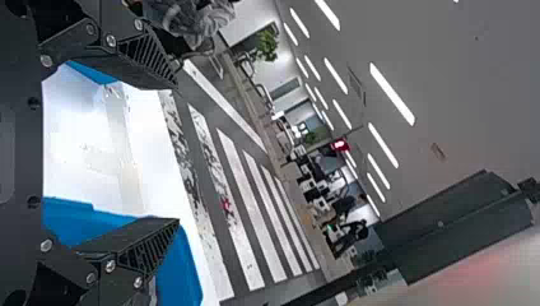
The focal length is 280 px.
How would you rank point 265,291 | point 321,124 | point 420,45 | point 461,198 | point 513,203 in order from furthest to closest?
point 321,124, point 420,45, point 265,291, point 461,198, point 513,203

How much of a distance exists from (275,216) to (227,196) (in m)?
1.84

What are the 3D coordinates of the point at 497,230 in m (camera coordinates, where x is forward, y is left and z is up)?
(1.417, -1.152, -0.405)

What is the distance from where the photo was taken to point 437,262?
1.45 m

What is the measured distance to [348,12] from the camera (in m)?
4.62

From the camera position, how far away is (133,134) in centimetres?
57.7

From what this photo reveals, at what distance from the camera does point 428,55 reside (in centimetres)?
314.8

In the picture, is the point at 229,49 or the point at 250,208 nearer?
the point at 250,208

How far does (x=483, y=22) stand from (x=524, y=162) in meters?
1.35

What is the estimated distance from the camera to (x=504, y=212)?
1.39 m

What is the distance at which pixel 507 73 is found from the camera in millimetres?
2252

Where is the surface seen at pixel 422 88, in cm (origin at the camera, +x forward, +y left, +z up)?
(364.3, -195.7, 83.6)

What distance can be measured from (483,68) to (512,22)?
1.718 feet

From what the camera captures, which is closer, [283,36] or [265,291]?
[265,291]

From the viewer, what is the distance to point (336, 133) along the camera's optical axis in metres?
9.17

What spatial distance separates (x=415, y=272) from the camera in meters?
1.46

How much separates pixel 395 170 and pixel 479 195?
5516 millimetres

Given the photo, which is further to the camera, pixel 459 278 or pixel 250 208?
pixel 250 208

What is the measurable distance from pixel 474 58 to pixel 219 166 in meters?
2.84

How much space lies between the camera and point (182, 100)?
10.920 feet

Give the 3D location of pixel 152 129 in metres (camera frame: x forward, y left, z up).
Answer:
(0.665, 0.295, 0.054)

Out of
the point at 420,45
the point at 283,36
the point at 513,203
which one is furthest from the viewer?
the point at 283,36

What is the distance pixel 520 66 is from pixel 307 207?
6.52m
